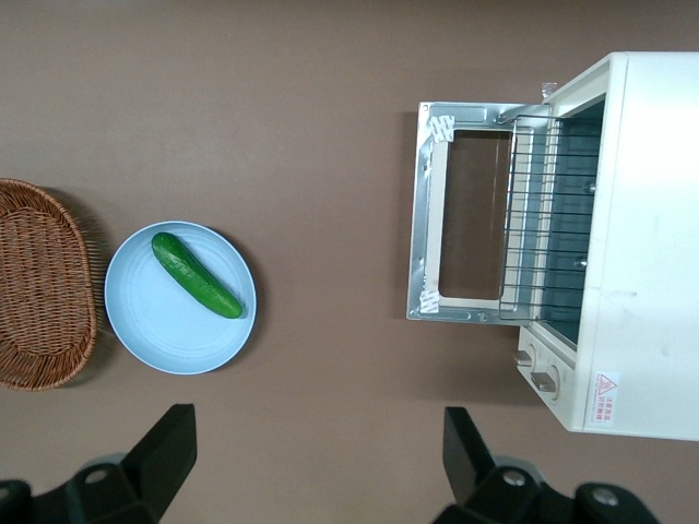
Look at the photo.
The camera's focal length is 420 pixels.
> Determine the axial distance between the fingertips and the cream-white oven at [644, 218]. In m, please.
Roughly 0.233 m.
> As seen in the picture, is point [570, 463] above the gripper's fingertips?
No.
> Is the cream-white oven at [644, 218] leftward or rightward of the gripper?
Right.
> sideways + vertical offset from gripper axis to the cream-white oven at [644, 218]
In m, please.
Right 0.271 m; up 0.064 m.
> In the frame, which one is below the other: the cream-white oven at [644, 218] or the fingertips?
The fingertips.
